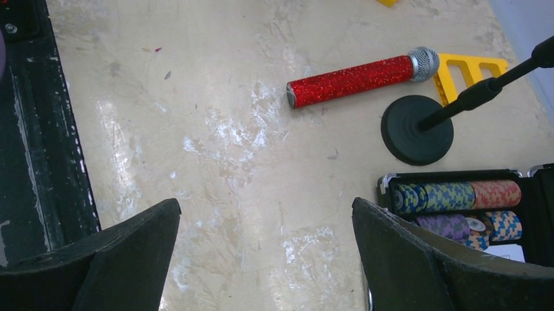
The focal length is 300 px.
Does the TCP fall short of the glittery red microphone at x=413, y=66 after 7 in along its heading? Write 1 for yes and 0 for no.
1
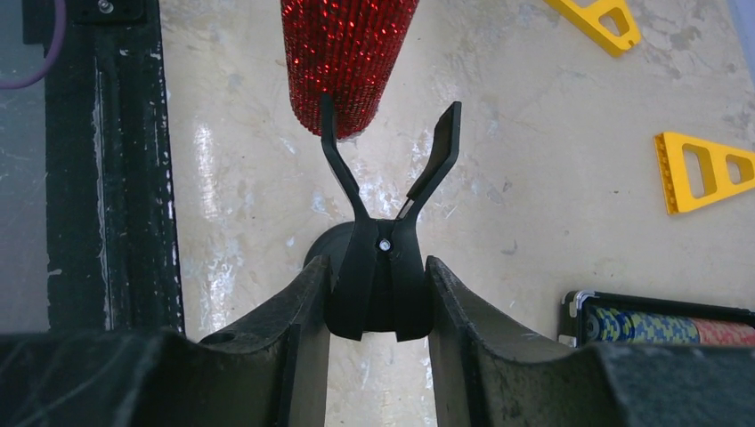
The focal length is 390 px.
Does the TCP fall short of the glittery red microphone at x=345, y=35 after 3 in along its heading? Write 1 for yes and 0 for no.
0
